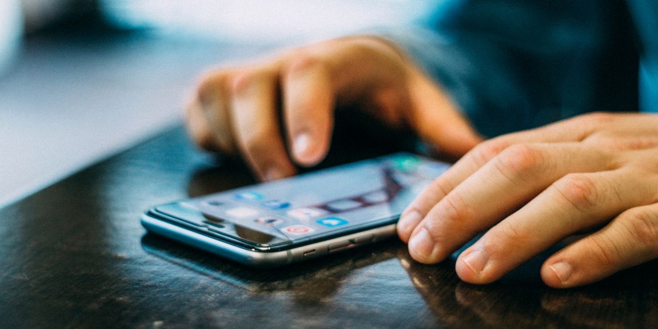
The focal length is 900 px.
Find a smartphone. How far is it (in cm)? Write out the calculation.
Position in the image: (299, 210)
Edges: (147, 229), (447, 168)
Size in the image = √((447 - 147)² + (229 - 168)²) = 306 px
Real size ≈ 11.5 cm
Distance = focal length × real size / size in the image = 900 × 11.5 / 306 = 33.8 cm
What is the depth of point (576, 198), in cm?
30.0
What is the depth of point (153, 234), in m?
0.332
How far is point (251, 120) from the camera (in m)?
0.452
